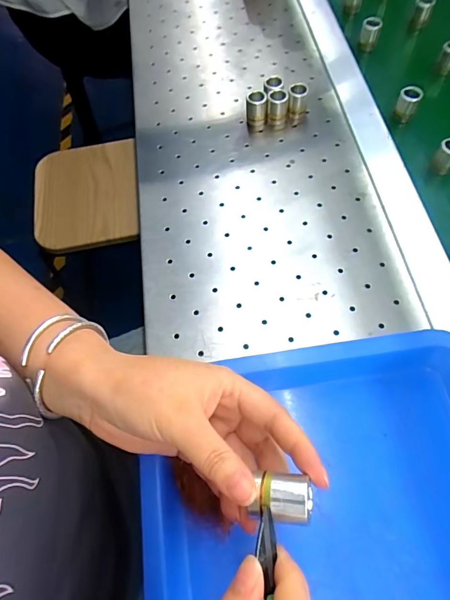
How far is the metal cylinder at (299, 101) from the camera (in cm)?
43.3
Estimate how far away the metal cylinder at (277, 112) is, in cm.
43.3
